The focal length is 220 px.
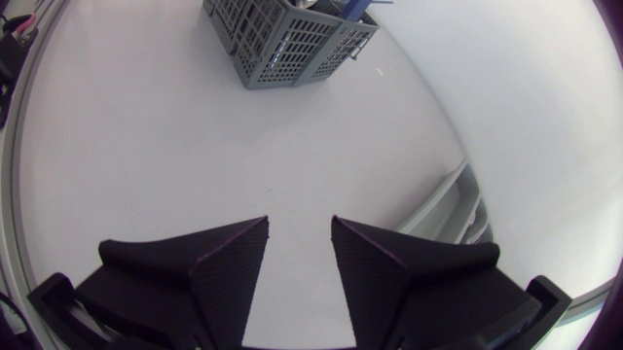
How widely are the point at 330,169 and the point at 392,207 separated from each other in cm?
11.1

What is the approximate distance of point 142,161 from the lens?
159 mm

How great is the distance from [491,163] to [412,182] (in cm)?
41.5

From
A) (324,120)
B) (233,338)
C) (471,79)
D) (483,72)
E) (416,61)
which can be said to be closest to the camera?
(233,338)

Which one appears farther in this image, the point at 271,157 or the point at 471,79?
the point at 471,79

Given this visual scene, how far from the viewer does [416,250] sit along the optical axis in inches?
2.46

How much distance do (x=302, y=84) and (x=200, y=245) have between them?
26.2 cm

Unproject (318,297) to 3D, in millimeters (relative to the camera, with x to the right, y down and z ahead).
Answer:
(16, 131, 188)

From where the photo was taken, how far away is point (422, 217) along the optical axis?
0.807ft

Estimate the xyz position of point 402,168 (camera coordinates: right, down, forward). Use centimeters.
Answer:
(16.0, 0.8, 33.0)

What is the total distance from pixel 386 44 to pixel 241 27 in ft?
1.672

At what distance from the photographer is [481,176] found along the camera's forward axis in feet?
1.700

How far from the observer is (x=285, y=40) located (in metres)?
0.186

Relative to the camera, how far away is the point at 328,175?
0.251 m

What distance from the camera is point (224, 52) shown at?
0.249m

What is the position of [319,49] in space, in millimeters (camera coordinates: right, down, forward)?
(19, -125, 217)

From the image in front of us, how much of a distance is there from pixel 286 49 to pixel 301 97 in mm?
85

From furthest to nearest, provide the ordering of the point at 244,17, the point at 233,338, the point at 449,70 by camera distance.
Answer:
the point at 449,70 → the point at 244,17 → the point at 233,338

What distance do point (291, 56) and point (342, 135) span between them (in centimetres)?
12.3

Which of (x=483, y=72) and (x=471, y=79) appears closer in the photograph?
(x=483, y=72)

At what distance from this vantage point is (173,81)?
0.201 m

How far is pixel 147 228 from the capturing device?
5.59 inches

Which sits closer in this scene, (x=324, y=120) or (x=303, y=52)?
(x=303, y=52)
